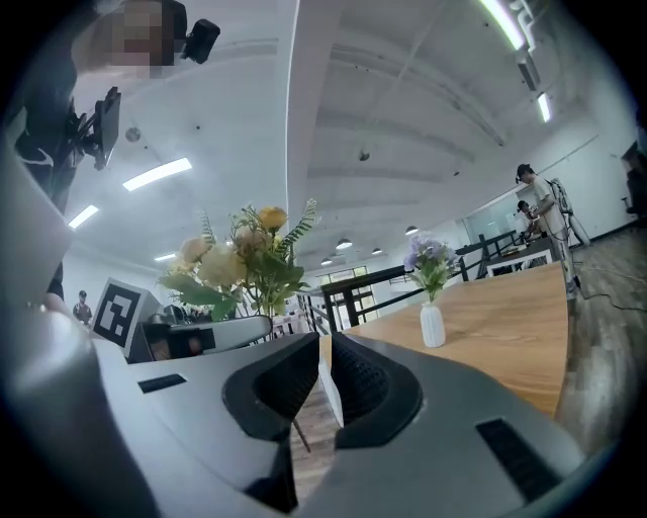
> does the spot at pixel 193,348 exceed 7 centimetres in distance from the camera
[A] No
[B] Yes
[B] Yes
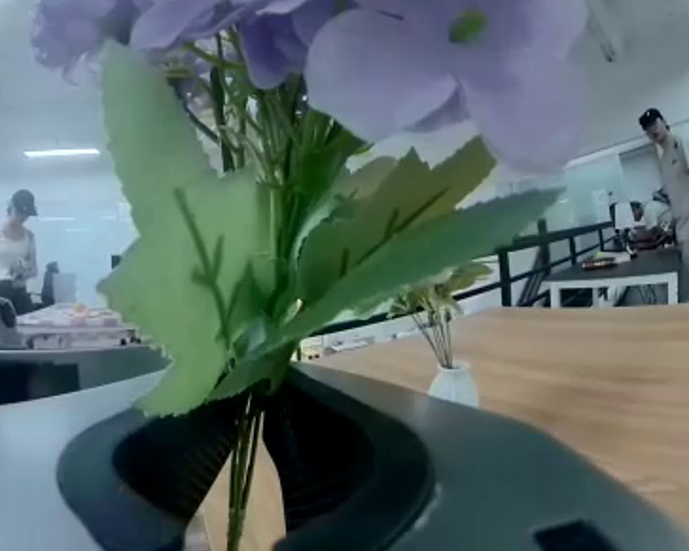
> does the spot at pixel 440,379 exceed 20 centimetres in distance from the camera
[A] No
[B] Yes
[B] Yes
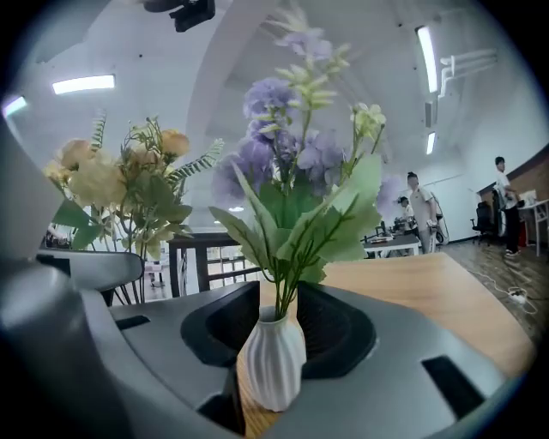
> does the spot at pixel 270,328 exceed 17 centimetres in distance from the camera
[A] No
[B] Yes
[A] No
